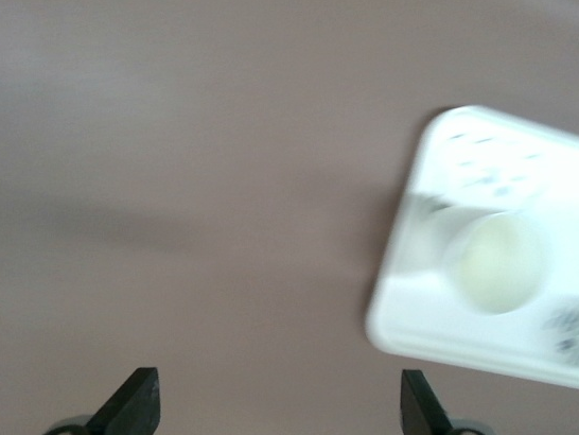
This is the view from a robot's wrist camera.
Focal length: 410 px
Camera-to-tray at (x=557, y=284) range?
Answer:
37.1 cm
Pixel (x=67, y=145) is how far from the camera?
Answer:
32.5 cm
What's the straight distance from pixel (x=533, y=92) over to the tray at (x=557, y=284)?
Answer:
17.7 cm
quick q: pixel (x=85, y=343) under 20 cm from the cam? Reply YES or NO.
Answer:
NO
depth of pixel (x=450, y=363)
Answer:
38.1 cm
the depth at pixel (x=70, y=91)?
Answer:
31.8 cm
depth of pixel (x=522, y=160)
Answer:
34.5 cm
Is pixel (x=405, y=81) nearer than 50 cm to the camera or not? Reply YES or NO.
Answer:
YES
